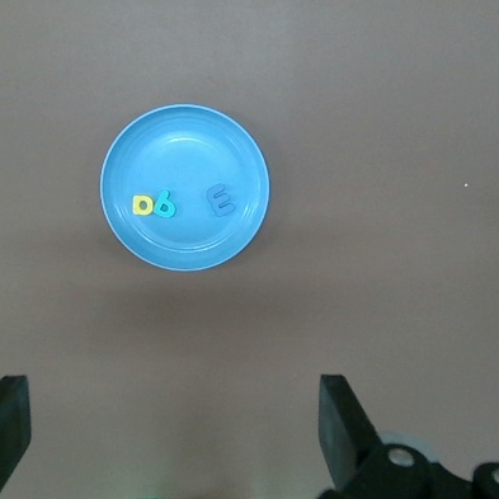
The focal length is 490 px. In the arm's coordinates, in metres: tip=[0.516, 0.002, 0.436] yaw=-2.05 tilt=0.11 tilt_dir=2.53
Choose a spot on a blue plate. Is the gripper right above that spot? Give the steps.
Blue plate: pixel (184, 163)
Spot straight below the gripper: (203, 180)
Offset right in the picture ≈ -0.022 m
Offset up in the picture ≈ 0.021 m
Picture right, in the arm's axes = (cos(yaw), sin(yaw)) = (cos(-2.05), sin(-2.05)) = (-0.461, -0.887)
Picture up, in the arm's axes = (-sin(yaw), cos(yaw)) = (0.887, -0.461)
Move = offset right * picture right + offset up * picture up = -0.022 * (-0.461, -0.887) + 0.021 * (0.887, -0.461) = (0.029, 0.010) m
Target = tip + move = (0.516, 0.002) + (0.029, 0.010) = (0.545, 0.012) m
Distance to move = sqrt(0.029^2 + 0.010^2) = 0.031 m
Lined up (within 0.02 m)? 0.031 >= 0.02, so no
